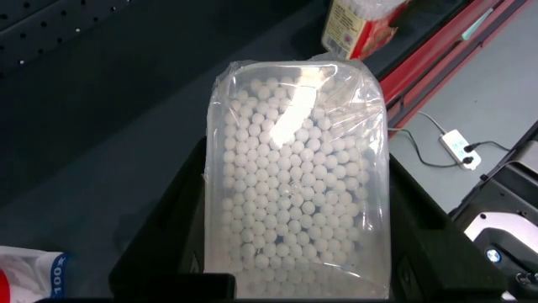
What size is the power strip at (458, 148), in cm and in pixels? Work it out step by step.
True span ≈ 18.9 cm
Edges: (446, 133), (475, 167)
Apparent span = √((475 − 446)² + (167 − 133)²) = 45 px
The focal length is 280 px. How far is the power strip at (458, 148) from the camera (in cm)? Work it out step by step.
Distance = focal length × true span / apparent span = 280 × 18.9 / 45 = 117.6 cm
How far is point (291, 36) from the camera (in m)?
0.354
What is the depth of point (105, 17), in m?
0.357
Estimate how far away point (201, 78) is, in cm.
33.4
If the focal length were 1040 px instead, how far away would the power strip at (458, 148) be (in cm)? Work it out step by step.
Distance = focal length × true span / apparent span = 1040 × 18.9 / 45 = 436.8 cm
